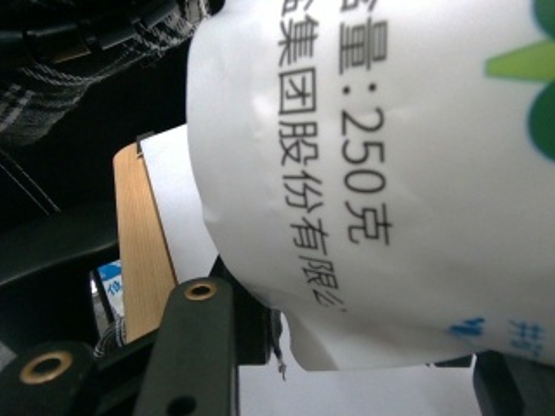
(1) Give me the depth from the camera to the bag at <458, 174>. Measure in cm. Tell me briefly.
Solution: 4.7 cm.
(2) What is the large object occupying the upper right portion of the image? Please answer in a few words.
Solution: A white printed package
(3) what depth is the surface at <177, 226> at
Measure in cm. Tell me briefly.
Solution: Around 28.1 cm.
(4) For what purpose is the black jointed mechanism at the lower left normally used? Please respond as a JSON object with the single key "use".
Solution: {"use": "gripping and holding objects"}
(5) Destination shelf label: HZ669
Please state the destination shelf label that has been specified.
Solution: The specified destination shelf label is HZ669.
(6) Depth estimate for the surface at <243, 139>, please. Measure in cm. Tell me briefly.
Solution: That's 6.4 cm.
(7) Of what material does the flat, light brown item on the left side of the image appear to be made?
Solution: The flat, light brown item appears to be made of wood.
